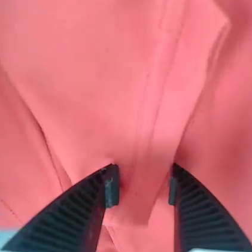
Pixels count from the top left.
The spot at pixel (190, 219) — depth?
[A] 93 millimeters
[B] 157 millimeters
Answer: A
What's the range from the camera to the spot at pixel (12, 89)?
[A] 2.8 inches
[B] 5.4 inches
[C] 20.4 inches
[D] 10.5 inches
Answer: B
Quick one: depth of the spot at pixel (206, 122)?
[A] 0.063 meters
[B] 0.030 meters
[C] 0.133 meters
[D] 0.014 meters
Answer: C
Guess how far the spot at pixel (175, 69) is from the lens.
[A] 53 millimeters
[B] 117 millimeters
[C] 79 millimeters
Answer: B
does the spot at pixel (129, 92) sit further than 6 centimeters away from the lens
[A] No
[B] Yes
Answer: B
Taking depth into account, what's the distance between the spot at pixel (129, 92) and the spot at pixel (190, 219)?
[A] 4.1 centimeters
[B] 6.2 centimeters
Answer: B
